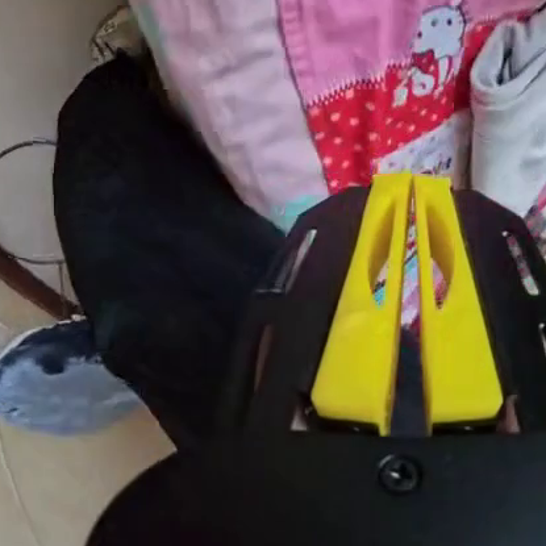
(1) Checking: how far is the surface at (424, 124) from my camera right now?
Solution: 332 millimeters
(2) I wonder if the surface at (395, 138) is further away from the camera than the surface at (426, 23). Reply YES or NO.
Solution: YES
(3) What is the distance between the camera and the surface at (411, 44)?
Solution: 237 millimeters
